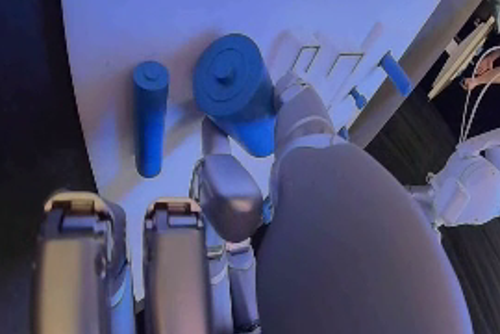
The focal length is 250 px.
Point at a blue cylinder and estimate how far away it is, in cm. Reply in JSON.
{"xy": [149, 78], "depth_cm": 8.5}
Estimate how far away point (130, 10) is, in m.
0.07
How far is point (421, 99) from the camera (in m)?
2.03
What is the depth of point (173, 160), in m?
0.15
